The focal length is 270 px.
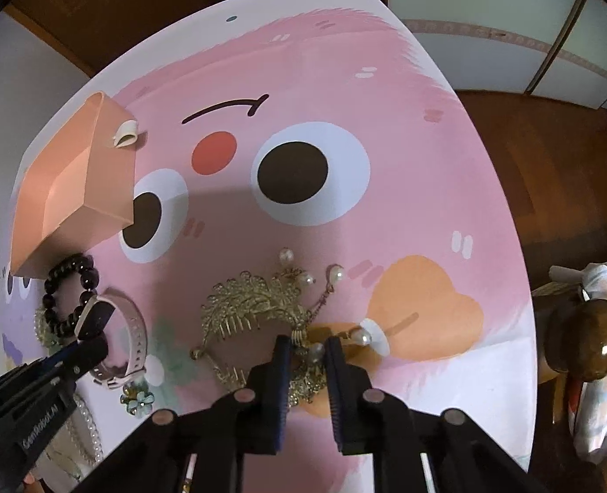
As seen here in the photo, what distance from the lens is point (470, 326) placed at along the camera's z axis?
4.51 inches

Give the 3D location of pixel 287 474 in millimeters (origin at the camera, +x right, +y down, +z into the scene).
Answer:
(-10, 129, 113)

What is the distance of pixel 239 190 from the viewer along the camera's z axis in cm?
15.5

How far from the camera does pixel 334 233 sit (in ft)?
0.455

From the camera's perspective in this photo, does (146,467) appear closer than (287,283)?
Yes

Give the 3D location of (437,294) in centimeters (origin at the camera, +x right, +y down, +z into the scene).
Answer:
(6.7, 2.3, 12.2)

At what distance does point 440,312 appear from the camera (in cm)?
12.0

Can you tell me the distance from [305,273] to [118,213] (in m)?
0.135

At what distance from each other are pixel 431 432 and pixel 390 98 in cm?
17.9

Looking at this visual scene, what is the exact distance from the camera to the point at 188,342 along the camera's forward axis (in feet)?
0.461

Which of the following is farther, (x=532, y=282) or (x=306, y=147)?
(x=532, y=282)

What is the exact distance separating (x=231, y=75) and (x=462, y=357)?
25.1cm

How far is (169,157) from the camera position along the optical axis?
0.174 m

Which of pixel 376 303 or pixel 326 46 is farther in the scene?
pixel 326 46

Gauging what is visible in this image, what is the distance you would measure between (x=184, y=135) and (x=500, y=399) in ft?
0.880

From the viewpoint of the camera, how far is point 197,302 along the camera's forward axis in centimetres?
14.5

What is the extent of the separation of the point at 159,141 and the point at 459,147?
213mm

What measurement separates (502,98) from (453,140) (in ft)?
4.004

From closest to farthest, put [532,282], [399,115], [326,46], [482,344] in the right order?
[482,344], [399,115], [326,46], [532,282]

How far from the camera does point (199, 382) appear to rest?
0.134m

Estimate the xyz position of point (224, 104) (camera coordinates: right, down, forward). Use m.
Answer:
(-0.059, -0.107, 0.175)

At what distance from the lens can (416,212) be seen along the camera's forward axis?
13.3 cm

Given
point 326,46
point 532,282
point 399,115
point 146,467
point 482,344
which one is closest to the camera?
point 146,467
